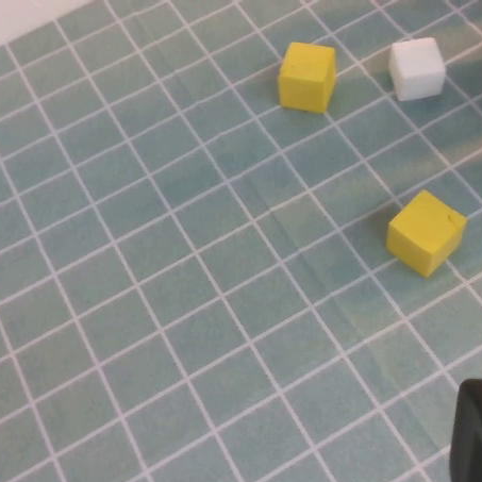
<question>Which way in the image, up or down, should the robot move the white cube at 417,64 to put it at the yellow cube at 426,231?</question>
<answer>down</answer>
<question>Is the white cube at 417,64 narrow enough to fit in the gripper, which opens to 19 mm?</question>
<answer>No</answer>
<question>Move the yellow cube at 426,231, not the camera: which way, horizontally, gets it centred in the image?</question>
<answer>left</answer>
